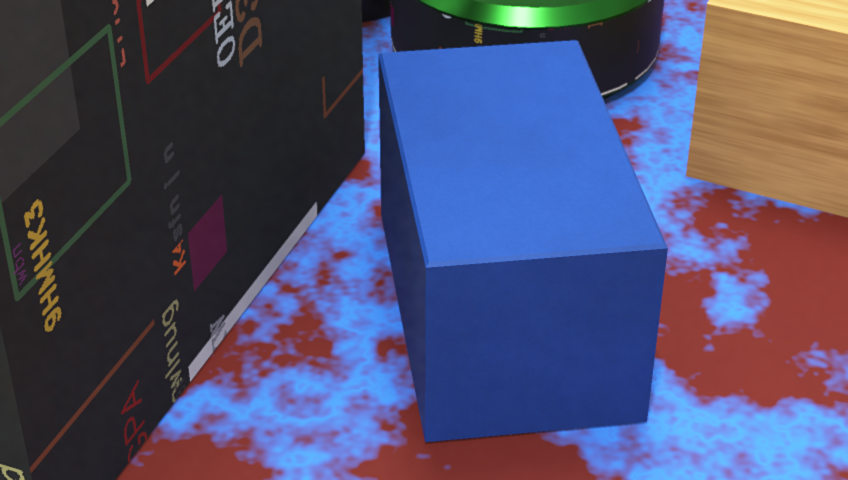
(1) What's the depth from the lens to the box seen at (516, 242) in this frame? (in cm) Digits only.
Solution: 32.8
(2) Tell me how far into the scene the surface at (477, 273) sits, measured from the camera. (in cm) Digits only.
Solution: 32.5
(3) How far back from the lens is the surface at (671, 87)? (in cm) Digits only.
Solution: 47.8
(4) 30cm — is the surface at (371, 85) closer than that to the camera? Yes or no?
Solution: No
